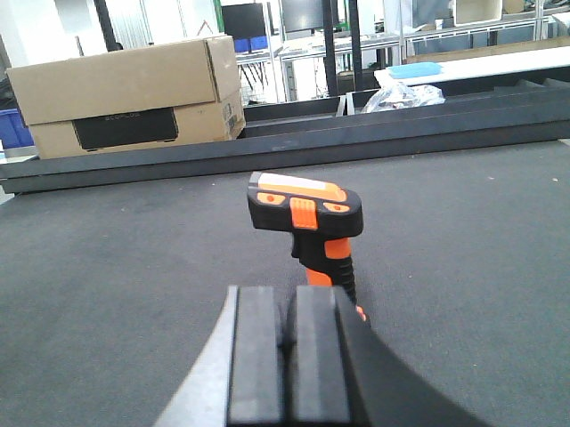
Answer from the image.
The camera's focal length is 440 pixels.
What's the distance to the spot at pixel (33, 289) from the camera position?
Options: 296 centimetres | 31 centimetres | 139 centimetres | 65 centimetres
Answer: 65 centimetres
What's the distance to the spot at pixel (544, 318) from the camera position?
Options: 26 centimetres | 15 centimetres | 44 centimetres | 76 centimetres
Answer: 44 centimetres
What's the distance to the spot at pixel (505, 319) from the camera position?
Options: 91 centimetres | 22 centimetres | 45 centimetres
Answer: 45 centimetres
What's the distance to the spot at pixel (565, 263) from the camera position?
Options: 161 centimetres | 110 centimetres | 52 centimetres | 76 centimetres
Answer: 52 centimetres
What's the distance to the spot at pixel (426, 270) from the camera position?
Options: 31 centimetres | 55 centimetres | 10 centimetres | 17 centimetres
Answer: 55 centimetres
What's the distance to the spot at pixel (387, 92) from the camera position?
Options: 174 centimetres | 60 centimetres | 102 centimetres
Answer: 174 centimetres
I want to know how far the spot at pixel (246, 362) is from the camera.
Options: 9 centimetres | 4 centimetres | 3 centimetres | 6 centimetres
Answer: 9 centimetres
